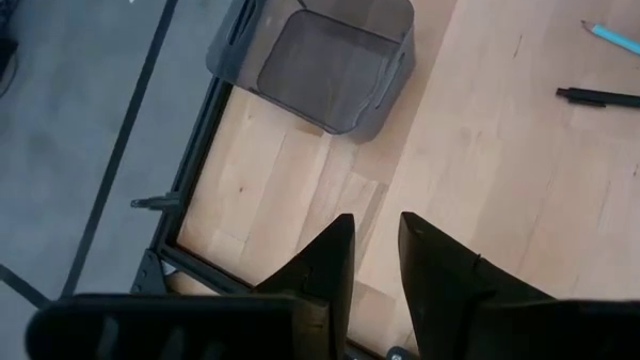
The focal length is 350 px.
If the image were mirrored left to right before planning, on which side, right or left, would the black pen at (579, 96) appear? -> Left
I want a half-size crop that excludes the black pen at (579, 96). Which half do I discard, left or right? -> Right
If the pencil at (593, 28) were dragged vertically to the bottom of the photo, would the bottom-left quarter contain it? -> No
